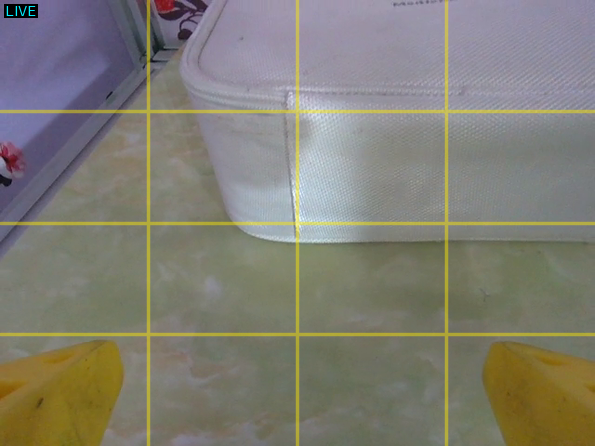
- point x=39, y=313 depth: 18.8 cm
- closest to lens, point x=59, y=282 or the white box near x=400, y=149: the white box near x=400, y=149
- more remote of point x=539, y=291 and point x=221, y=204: point x=221, y=204
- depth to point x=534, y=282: 18.2 cm
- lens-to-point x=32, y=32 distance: 31.6 cm
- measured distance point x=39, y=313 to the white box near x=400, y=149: 19.7 cm
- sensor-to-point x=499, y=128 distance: 14.4 cm
